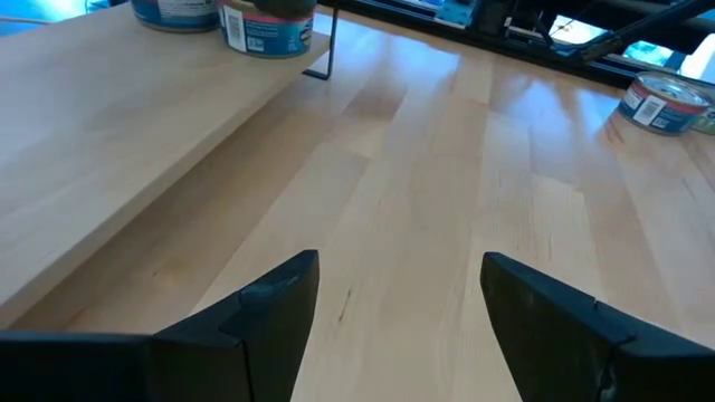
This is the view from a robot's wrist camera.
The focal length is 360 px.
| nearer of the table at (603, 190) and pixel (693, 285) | pixel (693, 285) |
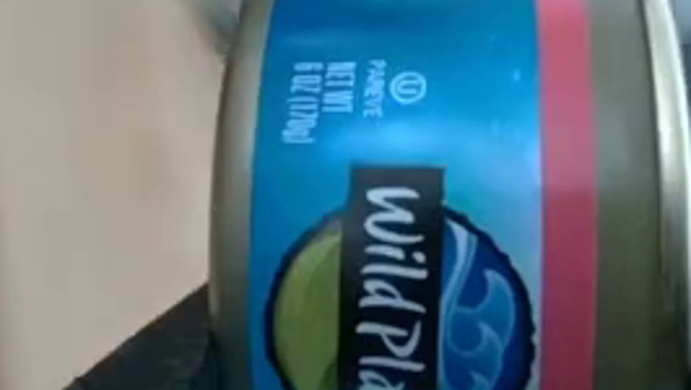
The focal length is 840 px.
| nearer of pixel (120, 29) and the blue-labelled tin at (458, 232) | blue-labelled tin at (458, 232) |
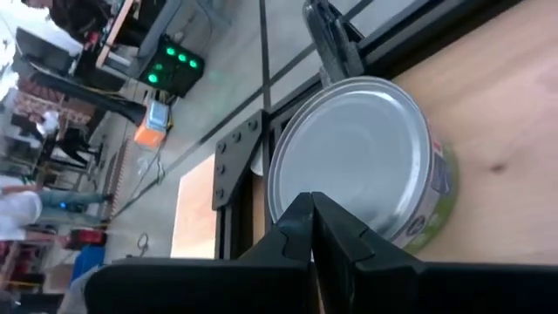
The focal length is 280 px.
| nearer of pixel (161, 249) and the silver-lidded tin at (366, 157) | silver-lidded tin at (366, 157) |
